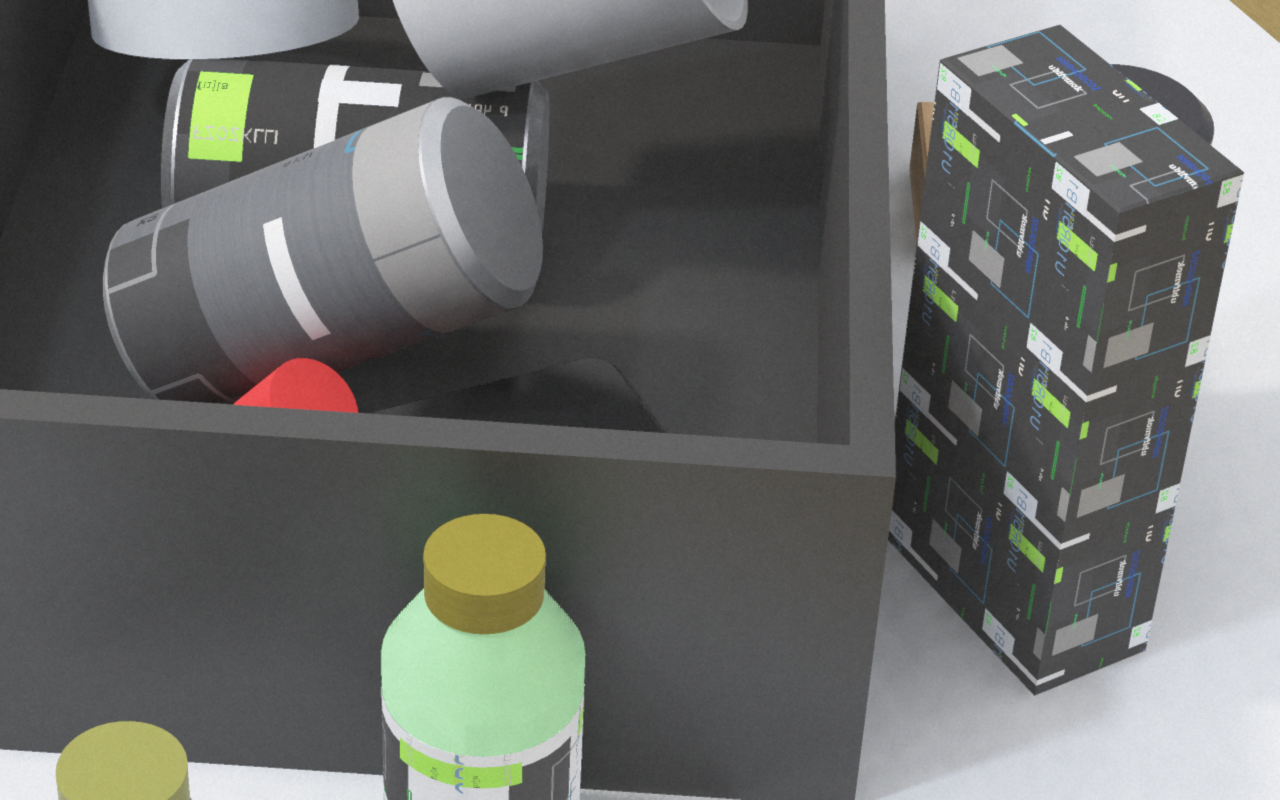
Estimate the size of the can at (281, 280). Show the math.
True size: about 13.4 cm
Opposite edges: (116, 346), (528, 183)
Apparent size = sqrt((528 - 116)^2 + (346 - 183)^2) = 443 px
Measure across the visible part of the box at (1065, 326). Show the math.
True size: about 18.4 cm
Opposite edges: (1021, 681), (1099, 56)
Apparent size = sqrt((1099 - 1021)^2 + (681 - 56)^2) = 630 px
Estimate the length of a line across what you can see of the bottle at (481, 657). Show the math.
True size: about 5.1 cm
Opposite edges: (381, 657), (584, 657)
Apparent size = 584 - 381 = 203 px
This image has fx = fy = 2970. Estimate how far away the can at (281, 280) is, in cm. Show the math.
Depth = focal length * true size / apparent size = 2970 * 13.4 / 443 = 89.8 cm
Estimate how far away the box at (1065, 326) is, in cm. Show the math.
Depth = focal length * true size / apparent size = 2970 * 18.4 / 630 = 86.7 cm
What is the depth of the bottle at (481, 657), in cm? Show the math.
Depth = focal length * true size / apparent size = 2970 * 5.1 / 203 = 74.6 cm
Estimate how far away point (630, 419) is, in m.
0.93
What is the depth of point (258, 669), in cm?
79.9
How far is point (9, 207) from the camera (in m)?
1.01
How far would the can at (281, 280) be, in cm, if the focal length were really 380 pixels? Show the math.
Depth = focal length * true size / apparent size = 380 * 13.4 / 443 = 11.5 cm
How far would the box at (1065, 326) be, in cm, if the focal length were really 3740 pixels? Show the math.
Depth = focal length * true size / apparent size = 3740 * 18.4 / 630 = 109.2 cm
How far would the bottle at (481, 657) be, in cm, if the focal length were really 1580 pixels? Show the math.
Depth = focal length * true size / apparent size = 1580 * 5.1 / 203 = 39.7 cm
